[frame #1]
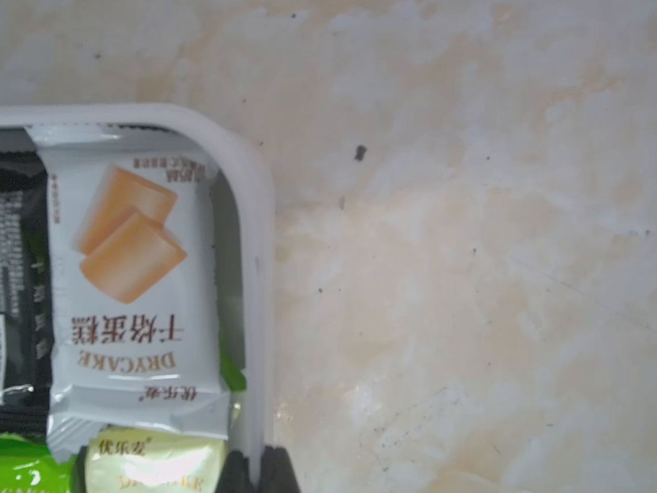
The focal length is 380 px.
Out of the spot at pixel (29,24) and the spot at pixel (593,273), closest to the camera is the spot at pixel (29,24).
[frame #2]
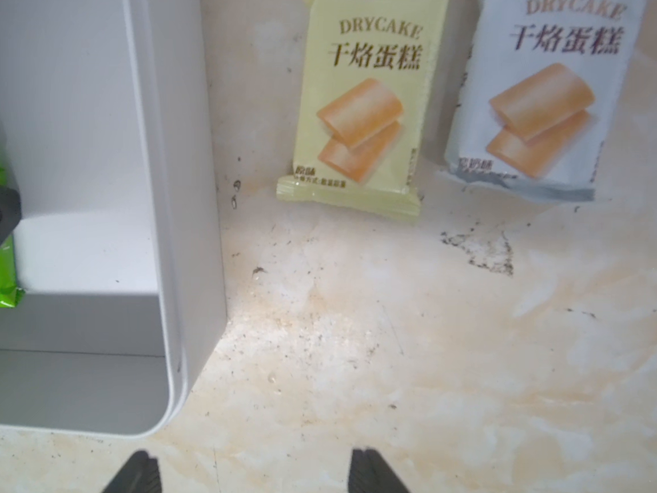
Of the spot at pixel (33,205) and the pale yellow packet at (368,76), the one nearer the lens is the pale yellow packet at (368,76).
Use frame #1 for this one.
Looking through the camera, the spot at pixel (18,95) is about 12.3 cm away.
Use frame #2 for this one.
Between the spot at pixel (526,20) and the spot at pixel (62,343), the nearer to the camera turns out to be the spot at pixel (526,20).
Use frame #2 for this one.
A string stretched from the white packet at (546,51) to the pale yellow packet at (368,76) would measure 5.4 cm.
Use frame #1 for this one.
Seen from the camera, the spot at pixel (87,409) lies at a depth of 11.2 cm.
